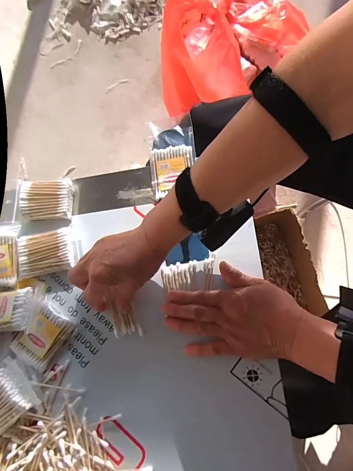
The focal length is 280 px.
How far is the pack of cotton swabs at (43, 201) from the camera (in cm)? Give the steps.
Edge pixels: (18, 199), (73, 199)
Physical size ≈ 7.9 cm
Size in pixels = 73 - 18 = 55 px
Depth = focal length × physical size / size in pixels = 280 × 7.9 / 55 = 40.2 cm
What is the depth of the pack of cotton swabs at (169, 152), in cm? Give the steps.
Edge pixels: (151, 122), (162, 198)
Physical size ≈ 11.0 cm
Size in pixels = √((162 - 151)² + (198 - 122)²) = 77 px
Depth = focal length × physical size / size in pixels = 280 × 11.0 / 77 = 40.0 cm
